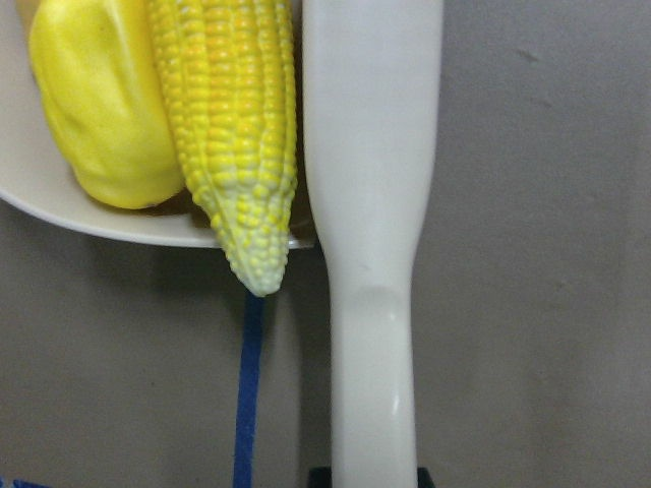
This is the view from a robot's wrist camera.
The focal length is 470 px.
How far off is the spot at <352, 239> from whoever took this picture? (Unit: cm) Answer in a sentence.
The camera is separated from the spot at <352, 239> by 13.7 cm.
Can you tell me which is farther away, the spot at <137, 445> or the spot at <312, 155>? Answer in a sentence.
Of the spot at <137, 445> and the spot at <312, 155>, the one sitting further away is the spot at <137, 445>.
How far does the spot at <254, 260> lie from the point of view of this shot? (Unit: cm) Answer in a sentence.
The camera is separated from the spot at <254, 260> by 15.7 cm.
In this image, is the spot at <67, 361> over 60 cm away from the camera?
no
I need the actual distance from the spot at <312, 155> to the spot at <137, 445>, not the on-screen one. (Unit: cm) Answer in a sentence.
In the real scene, the spot at <312, 155> and the spot at <137, 445> are separated by 18.7 cm, point to point.
